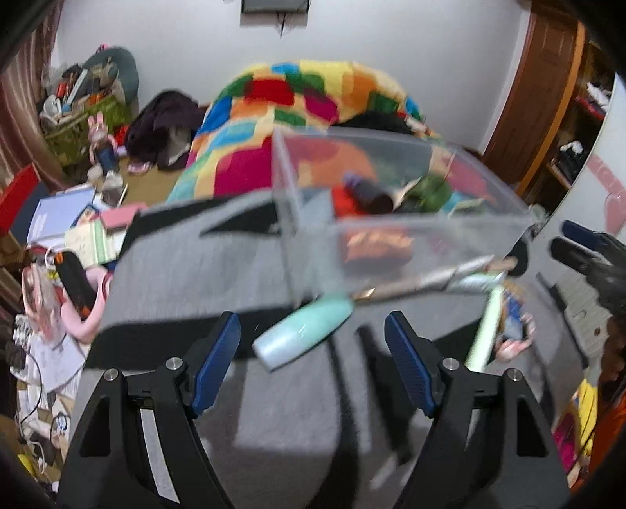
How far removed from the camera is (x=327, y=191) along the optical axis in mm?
278

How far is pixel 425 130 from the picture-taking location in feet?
2.388

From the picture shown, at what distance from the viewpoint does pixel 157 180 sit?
2.176 ft

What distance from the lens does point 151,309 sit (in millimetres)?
147

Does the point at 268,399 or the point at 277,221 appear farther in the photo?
the point at 277,221

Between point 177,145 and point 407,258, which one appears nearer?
point 407,258

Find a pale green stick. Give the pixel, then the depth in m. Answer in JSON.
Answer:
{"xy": [486, 329], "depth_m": 0.150}

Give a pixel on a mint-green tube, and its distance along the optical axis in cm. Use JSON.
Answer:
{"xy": [303, 331], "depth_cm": 14.4}

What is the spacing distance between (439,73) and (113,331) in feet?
7.249

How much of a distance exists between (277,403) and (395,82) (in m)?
1.095

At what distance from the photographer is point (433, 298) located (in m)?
0.186

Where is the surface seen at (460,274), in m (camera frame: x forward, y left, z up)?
(0.181, -0.129, -0.019)

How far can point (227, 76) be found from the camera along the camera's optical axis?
47.47 inches

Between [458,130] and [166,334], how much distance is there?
2521 millimetres

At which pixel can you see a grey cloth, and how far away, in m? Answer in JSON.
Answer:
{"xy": [187, 274], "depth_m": 0.173}

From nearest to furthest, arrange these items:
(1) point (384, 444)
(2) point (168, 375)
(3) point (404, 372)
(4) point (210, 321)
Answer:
(2) point (168, 375) < (3) point (404, 372) < (1) point (384, 444) < (4) point (210, 321)

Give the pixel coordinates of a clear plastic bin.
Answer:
(411,231)

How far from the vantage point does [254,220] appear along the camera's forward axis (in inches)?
8.73

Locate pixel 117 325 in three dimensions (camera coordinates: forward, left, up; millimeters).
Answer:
(129, 146, -54)

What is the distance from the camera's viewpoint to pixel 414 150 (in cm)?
26.7

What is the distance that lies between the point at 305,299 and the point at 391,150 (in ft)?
0.677
